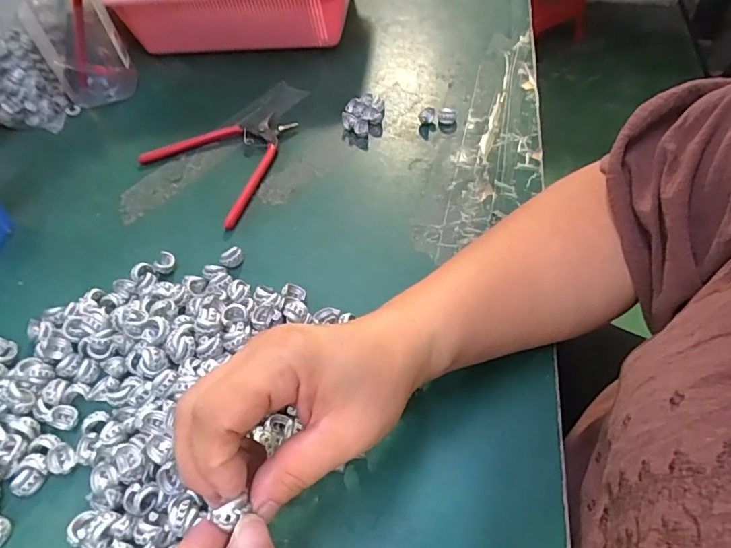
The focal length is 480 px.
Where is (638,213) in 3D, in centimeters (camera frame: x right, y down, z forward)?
(15.6, -3.4, 27.6)

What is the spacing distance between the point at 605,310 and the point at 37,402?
35.8 cm

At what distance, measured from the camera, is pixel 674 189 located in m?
0.25

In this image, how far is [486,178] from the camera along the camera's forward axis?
41.1 cm

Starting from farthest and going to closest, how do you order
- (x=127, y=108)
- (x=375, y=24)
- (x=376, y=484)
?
1. (x=375, y=24)
2. (x=127, y=108)
3. (x=376, y=484)

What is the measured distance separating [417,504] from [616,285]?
0.17 meters

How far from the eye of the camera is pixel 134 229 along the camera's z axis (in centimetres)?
41.0

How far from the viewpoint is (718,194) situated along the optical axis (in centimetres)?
23.4

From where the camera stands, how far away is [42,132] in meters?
0.51

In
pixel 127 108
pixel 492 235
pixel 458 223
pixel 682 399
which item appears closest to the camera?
pixel 682 399

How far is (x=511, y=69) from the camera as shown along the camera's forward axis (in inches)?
20.32

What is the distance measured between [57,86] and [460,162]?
43.6cm

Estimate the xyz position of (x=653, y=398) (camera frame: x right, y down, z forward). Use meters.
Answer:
(0.126, 0.054, 0.211)

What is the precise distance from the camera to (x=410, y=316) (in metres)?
0.24

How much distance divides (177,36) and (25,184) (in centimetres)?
23.4

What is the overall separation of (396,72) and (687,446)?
44.8 centimetres

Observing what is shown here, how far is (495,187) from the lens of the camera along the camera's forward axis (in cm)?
40.3

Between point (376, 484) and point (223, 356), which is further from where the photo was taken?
point (223, 356)

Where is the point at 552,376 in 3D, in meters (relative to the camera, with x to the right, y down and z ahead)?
(0.114, 0.063, 0.296)

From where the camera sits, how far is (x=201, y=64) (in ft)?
1.85

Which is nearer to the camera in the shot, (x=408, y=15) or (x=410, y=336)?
(x=410, y=336)

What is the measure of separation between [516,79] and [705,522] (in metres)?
0.44

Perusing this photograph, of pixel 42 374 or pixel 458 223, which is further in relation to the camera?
pixel 458 223
